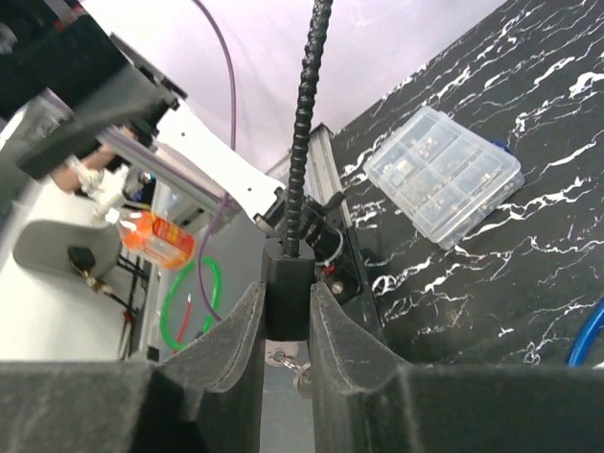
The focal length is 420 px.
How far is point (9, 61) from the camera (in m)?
0.244
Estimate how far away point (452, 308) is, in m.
0.486
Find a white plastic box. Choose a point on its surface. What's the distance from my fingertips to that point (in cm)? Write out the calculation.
Where the fingertips would meet: pixel (272, 284), depth ≈ 14.9 cm
White plastic box: pixel (441, 172), depth ≈ 54.4 cm
Forward = object depth - fingertip depth = 54.4 - 14.9 = 39.5 cm
Right of the fingertips ≈ 20.1 cm
Down from the fingertips ≈ -9.9 cm
Straight-line distance = sqrt(forward^2 + right^2 + down^2) = sqrt(39.5^2 + 20.1^2 + (-9.9)^2) = 45.4 cm
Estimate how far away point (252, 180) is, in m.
0.557
